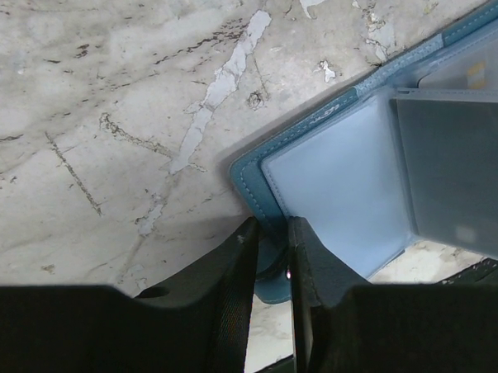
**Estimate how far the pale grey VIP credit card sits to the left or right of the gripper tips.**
9.4 centimetres right

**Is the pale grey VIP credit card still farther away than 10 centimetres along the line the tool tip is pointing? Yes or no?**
no

